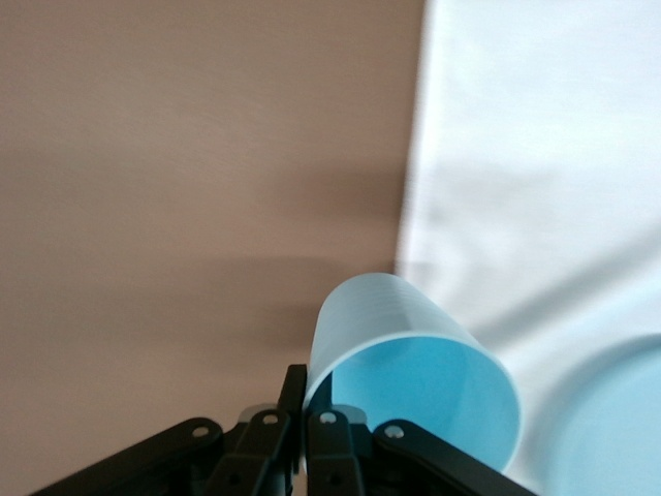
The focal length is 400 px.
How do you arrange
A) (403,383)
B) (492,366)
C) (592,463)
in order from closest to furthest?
(492,366), (403,383), (592,463)

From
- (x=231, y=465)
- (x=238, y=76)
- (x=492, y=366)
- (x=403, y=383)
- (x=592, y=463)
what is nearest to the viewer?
(x=231, y=465)

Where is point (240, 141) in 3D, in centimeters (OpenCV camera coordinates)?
(-5.3, -6.4, 22.8)

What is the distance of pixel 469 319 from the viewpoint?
252mm

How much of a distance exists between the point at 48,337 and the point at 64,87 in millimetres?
152

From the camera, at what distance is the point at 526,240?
0.241 metres

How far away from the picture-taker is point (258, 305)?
24.9 cm

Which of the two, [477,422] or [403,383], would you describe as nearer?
[477,422]

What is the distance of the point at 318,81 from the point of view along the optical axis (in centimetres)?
22.2

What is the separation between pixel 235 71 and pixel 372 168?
0.305 feet

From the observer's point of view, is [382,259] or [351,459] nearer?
[351,459]

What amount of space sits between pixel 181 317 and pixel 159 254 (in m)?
0.042

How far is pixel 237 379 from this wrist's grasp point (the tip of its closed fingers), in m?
0.111

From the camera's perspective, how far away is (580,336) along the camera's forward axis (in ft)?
0.836

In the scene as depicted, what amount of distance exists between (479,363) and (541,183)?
13.5 centimetres

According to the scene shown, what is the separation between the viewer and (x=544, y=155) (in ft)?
0.757

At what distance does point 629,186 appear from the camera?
235 mm

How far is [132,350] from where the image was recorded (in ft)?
0.835

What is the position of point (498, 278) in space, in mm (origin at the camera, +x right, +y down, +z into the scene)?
(101, 16, 246)

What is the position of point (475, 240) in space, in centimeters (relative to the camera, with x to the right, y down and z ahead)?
(8.6, -0.7, 24.1)

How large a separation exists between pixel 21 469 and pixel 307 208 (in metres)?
0.265

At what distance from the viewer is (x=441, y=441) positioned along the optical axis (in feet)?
0.348

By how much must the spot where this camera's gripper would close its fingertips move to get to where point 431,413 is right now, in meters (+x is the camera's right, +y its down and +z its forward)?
(0.052, 0.006, 0.005)

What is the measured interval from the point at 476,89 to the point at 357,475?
8.24 inches

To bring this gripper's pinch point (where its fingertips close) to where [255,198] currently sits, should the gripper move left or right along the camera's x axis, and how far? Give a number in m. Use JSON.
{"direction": "left", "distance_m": 0.036}

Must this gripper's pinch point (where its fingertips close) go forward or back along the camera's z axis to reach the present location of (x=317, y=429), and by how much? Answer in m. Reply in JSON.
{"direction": "back", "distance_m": 0.051}

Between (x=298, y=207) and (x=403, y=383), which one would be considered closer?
(x=403, y=383)
